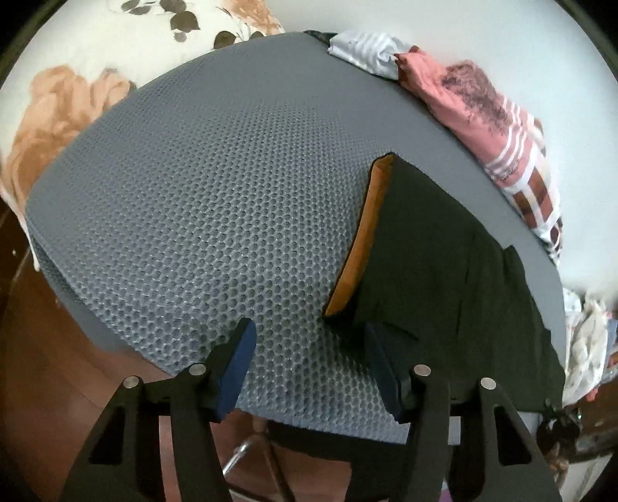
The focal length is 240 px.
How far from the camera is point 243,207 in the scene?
0.499ft

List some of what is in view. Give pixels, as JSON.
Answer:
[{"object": "orange band", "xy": [363, 239]}, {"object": "grey honeycomb-mesh cushion", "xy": [193, 193]}]

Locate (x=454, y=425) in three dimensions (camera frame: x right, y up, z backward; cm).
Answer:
(13.2, -15.0, -14.7)

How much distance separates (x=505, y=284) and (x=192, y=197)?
34.5 cm

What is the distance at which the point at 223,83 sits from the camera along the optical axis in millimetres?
189

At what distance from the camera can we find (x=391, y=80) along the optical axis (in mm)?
367

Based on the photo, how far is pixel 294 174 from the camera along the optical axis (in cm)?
17.6

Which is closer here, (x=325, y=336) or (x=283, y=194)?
(x=325, y=336)

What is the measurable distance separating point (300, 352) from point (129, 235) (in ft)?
0.413

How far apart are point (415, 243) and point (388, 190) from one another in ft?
0.148

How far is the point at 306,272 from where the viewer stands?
151mm

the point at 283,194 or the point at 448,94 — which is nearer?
the point at 283,194

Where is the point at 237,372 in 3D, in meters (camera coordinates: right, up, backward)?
(-0.028, -0.043, -0.083)

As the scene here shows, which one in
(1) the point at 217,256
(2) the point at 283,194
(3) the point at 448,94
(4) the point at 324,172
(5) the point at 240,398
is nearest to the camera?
(5) the point at 240,398

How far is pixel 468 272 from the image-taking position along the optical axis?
19.4cm

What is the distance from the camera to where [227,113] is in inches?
6.91

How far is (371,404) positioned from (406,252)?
0.109 metres

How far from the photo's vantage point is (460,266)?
18.9 centimetres
